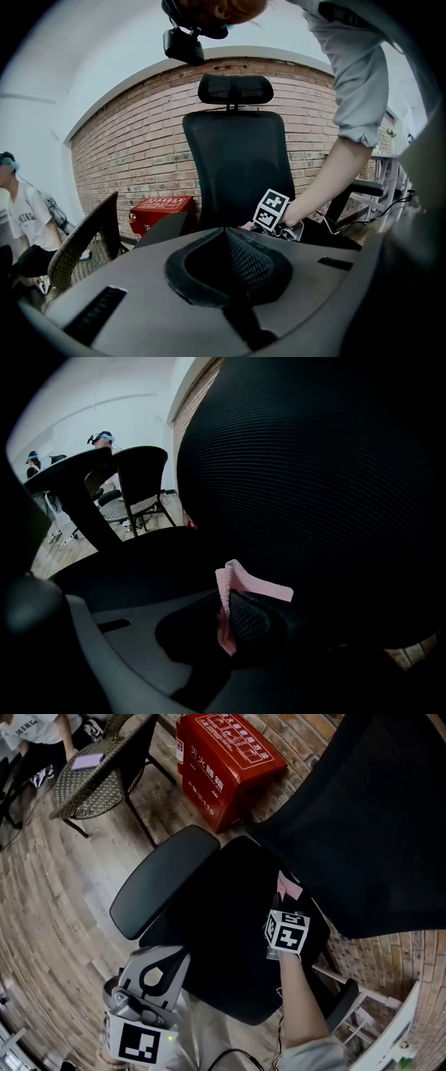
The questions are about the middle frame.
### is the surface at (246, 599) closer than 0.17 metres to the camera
yes

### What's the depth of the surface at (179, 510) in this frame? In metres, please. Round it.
1.43 metres

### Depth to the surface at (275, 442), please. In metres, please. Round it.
0.06 metres

